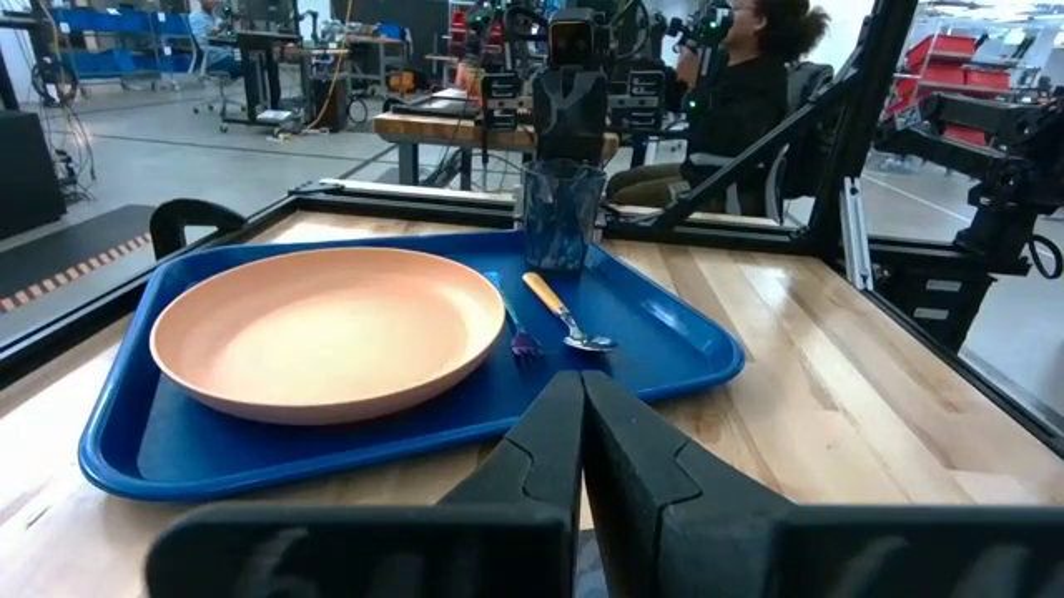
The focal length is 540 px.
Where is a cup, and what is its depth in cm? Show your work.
Position in the image: (562, 183)
Edges: (564, 160), (564, 269)
Size in pixels = 269 − 160 = 109 px
Real size ≈ 12.0 cm
Distance = focal length × real size / size in pixels = 540 × 12.0 / 109 = 59.4 cm
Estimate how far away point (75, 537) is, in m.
0.260
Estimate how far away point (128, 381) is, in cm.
33.6
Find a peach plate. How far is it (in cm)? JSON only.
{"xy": [323, 338], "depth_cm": 43.5}
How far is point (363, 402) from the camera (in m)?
0.327
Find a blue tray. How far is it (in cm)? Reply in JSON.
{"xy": [168, 450], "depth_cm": 31.5}
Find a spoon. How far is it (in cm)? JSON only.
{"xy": [582, 341], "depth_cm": 46.1}
